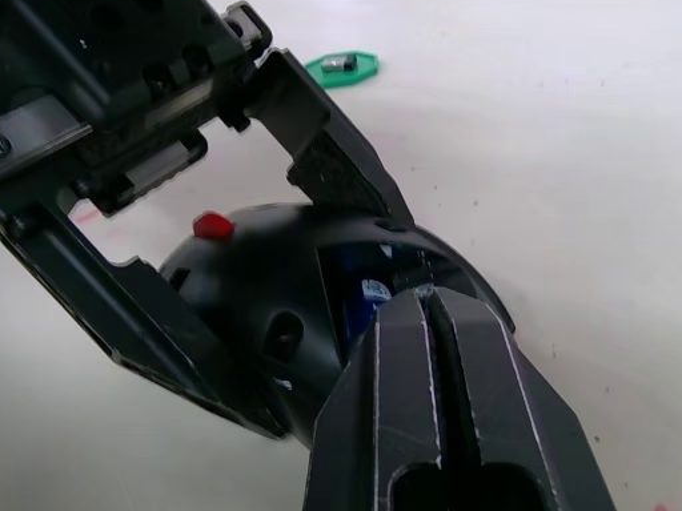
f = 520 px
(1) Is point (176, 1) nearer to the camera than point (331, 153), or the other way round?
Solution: Point (176, 1).
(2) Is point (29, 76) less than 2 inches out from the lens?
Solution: No.
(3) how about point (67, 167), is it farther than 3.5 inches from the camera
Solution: Yes.
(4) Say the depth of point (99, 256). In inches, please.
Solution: ~4.3 inches.
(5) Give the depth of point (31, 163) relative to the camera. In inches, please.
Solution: ~4.2 inches.
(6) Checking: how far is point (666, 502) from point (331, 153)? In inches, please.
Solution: ~4.7 inches.
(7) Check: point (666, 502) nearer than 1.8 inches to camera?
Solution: No.
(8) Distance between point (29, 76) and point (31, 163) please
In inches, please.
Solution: ~0.8 inches.
